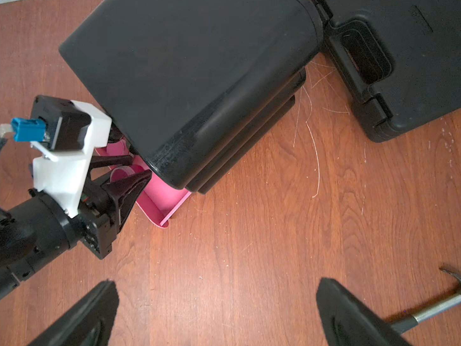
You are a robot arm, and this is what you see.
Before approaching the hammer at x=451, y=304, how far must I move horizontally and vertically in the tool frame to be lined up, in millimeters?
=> right: 301 millimeters / down: 179 millimeters
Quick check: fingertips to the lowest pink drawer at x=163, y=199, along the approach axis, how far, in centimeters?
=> 24.1 centimeters
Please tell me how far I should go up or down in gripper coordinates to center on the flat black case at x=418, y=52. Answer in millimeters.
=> up: 95 millimeters
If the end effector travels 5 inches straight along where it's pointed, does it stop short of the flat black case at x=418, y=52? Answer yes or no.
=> yes
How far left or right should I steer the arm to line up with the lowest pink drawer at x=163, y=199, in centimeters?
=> left: 9.8 centimeters
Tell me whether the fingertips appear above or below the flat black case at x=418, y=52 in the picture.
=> below
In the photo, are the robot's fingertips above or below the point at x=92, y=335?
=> above
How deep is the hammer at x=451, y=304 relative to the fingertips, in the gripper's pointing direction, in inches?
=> 4.6 inches
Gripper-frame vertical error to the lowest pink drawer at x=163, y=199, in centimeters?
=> down: 11.1 centimeters
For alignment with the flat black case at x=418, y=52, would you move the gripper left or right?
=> right
